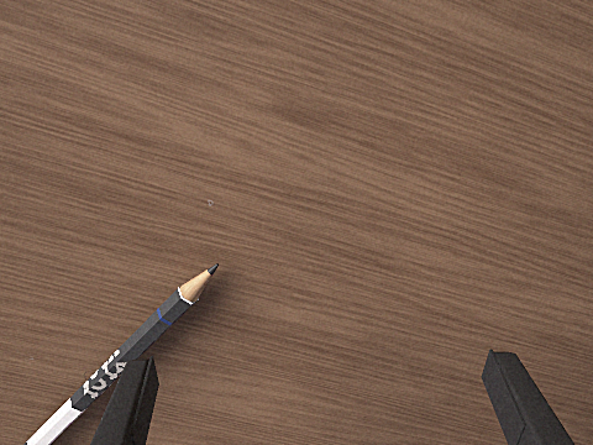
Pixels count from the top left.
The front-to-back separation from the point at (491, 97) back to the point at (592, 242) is 28 mm.
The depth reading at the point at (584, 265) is 177 mm.
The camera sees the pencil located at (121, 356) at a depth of 186 mm.
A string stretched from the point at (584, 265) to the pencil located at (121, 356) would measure 163 mm.
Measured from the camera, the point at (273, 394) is 210 mm away.
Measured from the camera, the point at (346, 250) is 171 mm away.
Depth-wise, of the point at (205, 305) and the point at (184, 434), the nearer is the point at (205, 305).
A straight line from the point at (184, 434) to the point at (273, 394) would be 46 mm long.
